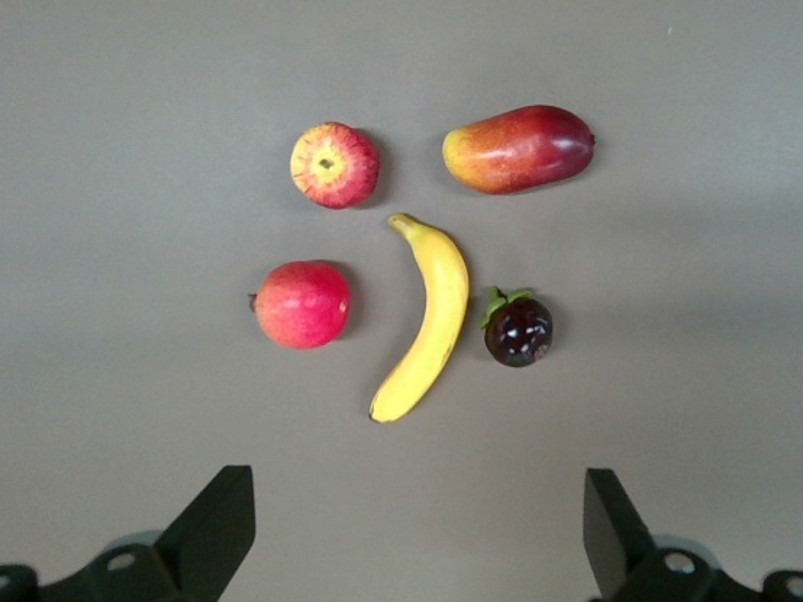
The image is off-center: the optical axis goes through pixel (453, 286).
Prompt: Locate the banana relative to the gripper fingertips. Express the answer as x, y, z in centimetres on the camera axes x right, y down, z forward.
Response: (0.0, -8.1, 31.8)

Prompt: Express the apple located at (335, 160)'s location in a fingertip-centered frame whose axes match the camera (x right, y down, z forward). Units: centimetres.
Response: (-8.3, -16.2, 27.9)

